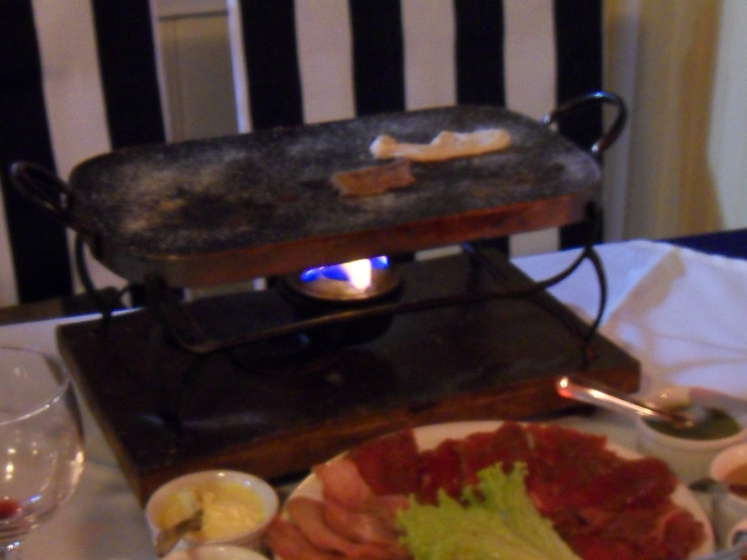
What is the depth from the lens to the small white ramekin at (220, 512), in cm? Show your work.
Edge pixels: (146, 515), (277, 507)
Actual size across the line of sight ≈ 7.2 cm
Size in pixels = √((277 − 146)² + (515 − 507)²) = 131 px
Focal length ≈ 1450 px
Distance from the camera = focal length × actual size / size in pixels = 1450 × 7.2 / 131 = 79.7 cm
